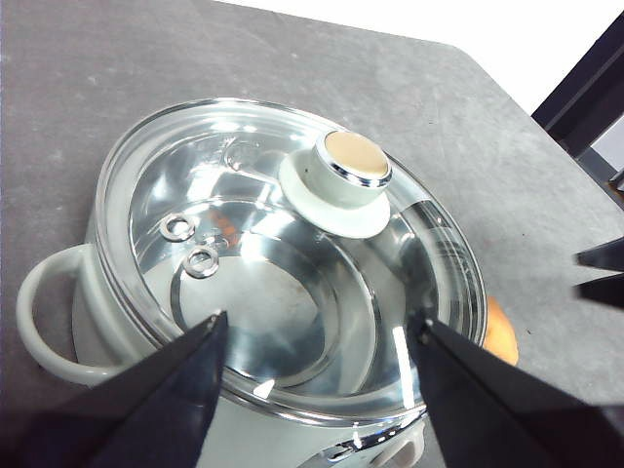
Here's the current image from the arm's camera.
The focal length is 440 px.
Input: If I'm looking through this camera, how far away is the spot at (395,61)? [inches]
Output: 33.6
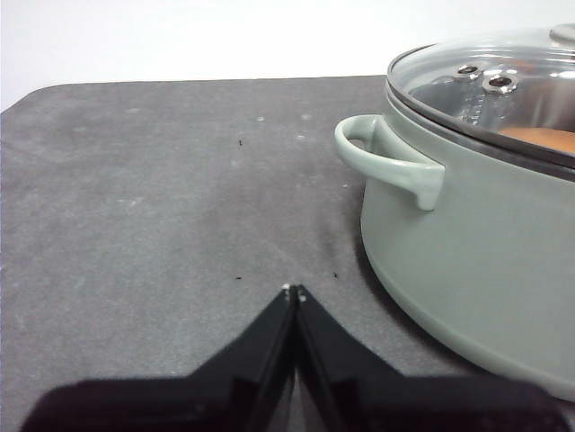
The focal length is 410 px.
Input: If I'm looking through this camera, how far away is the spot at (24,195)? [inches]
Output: 15.8
